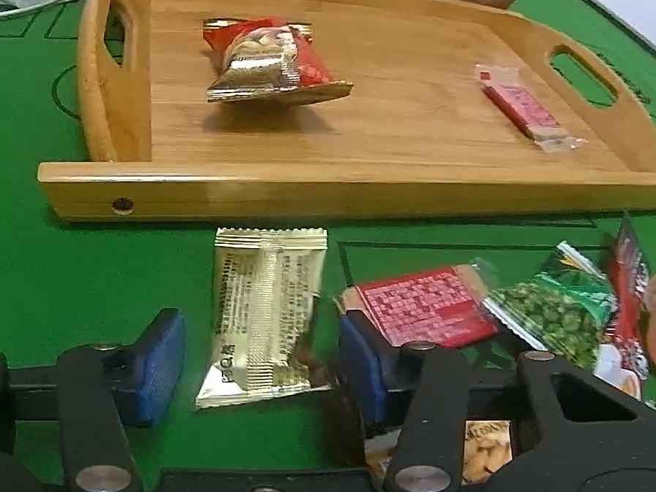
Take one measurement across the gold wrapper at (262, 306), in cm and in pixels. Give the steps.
Actual span ≈ 5.2 cm
Endpoints: (255, 401), (269, 229)
Apparent span = √((269 - 255)² + (401 - 229)²) = 173 px
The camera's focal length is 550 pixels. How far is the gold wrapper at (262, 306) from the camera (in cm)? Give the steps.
Depth = focal length × actual span / apparent span = 550 × 5.2 / 173 = 16.5 cm
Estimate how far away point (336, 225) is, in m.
0.232
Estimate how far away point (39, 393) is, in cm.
9.2
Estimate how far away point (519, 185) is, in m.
0.236
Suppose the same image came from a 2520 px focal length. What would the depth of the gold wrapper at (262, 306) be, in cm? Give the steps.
Depth = focal length × actual span / apparent span = 2520 × 5.2 / 173 = 75.7 cm
